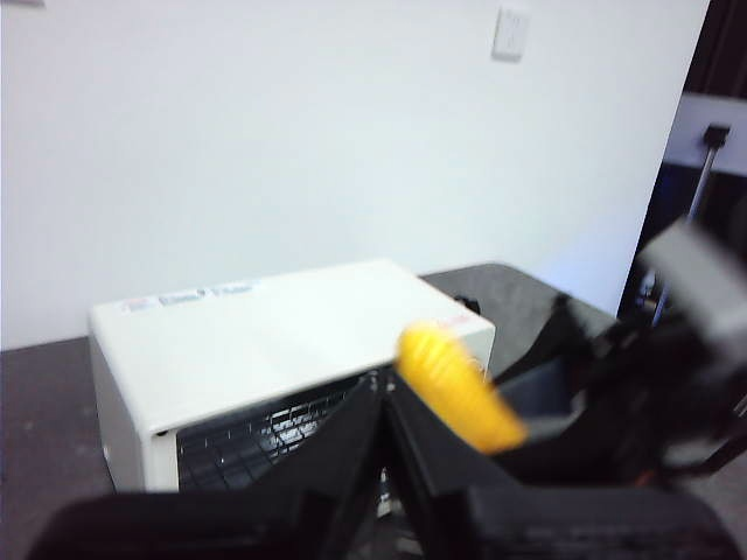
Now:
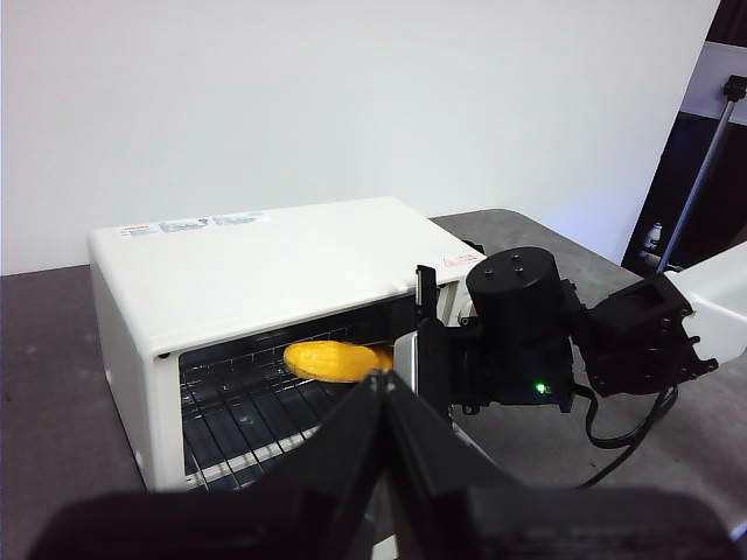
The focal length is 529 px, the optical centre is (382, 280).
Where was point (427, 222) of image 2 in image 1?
[418, 281]
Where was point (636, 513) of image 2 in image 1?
on the gripper
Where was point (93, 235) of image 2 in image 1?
[93, 310]
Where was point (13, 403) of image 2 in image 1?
[10, 482]
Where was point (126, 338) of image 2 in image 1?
[124, 416]
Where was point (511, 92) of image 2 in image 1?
[497, 152]
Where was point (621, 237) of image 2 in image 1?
[616, 285]
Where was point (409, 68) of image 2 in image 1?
[397, 135]
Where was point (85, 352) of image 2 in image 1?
[83, 427]
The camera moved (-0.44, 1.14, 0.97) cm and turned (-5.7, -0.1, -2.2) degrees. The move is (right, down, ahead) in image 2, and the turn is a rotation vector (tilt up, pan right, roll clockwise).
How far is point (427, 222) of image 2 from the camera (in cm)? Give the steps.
Same point in image 1: (418, 281)
Lens distortion: small
Without the rotation = (418, 281) rotated by (5.7, 0.1, 2.2) degrees = (420, 230)
Parallax in y = 230 − 222 = 8 px, too small to triangulate
Depth by eye ≈ 61.9 cm
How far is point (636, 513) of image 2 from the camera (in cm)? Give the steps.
Same point in image 1: it moves with the camera, so can't triangulate
Depth by eye ≈ 5.3 cm
